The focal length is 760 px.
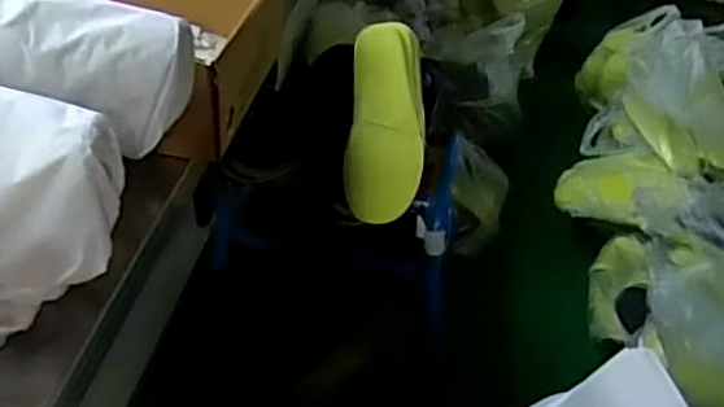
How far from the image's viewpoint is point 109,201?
44.2cm

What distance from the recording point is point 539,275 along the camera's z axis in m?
1.618

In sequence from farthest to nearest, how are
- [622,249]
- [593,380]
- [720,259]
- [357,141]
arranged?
1. [622,249]
2. [720,259]
3. [357,141]
4. [593,380]

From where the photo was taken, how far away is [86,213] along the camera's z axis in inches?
16.84

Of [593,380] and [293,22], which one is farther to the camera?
[293,22]

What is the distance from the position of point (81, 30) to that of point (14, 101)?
2.71 inches

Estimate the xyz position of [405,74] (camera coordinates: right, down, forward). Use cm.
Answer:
(5.9, -17.5, 102.7)

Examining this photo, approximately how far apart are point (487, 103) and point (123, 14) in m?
1.334

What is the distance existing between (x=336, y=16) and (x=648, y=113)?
0.714 meters

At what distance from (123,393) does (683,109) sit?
117.8cm

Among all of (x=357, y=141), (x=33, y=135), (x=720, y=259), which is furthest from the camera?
(x=720, y=259)

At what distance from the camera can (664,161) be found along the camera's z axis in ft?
5.151

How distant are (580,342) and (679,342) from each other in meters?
0.349

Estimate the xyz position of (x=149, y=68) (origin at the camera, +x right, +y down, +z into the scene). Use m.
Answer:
(-0.134, -0.086, 0.478)

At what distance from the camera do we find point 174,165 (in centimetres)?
63.7

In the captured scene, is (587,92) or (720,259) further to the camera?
(587,92)

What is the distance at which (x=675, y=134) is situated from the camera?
1.542 m

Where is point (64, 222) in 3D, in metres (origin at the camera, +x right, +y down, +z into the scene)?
(-0.168, 0.011, 0.425)

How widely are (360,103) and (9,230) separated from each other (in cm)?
63.6

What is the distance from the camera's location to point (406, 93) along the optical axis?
101.3 centimetres

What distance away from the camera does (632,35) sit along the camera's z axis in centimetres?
179.0

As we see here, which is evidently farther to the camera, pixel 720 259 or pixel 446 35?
pixel 446 35

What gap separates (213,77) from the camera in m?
0.595
